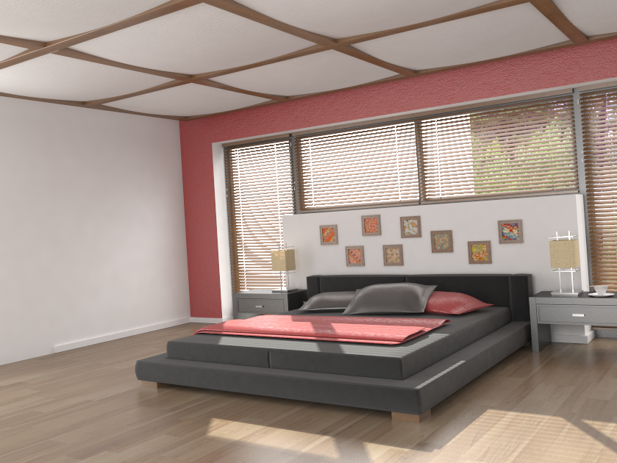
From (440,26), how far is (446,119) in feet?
6.12

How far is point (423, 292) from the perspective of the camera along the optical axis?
5.40m

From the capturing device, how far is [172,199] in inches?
301

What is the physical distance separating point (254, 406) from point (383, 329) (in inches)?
39.7

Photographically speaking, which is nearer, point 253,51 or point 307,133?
point 253,51

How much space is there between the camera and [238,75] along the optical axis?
5381 mm

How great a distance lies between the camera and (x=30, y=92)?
17.6ft

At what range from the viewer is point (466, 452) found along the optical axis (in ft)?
10.0

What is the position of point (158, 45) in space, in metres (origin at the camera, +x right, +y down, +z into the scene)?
(-0.99, -1.23, 4.26)

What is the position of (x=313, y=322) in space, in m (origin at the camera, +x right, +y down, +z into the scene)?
(0.04, 0.68, 4.84)

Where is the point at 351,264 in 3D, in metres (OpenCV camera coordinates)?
(0.42, 0.32, 6.46)

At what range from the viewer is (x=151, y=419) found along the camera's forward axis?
12.6 feet

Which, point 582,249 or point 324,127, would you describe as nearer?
point 582,249

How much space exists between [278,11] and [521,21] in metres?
1.71

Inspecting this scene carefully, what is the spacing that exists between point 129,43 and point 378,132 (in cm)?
301

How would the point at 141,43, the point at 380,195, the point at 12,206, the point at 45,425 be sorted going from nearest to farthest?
the point at 45,425 < the point at 141,43 < the point at 12,206 < the point at 380,195

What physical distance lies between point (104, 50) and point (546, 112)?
3685mm

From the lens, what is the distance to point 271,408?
3.92 metres

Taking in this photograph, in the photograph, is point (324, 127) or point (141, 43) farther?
point (324, 127)

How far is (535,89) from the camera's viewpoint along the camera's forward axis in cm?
555

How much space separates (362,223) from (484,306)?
62.8 inches

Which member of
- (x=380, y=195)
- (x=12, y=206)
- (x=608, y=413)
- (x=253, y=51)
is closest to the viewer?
(x=608, y=413)

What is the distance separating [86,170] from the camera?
662 cm
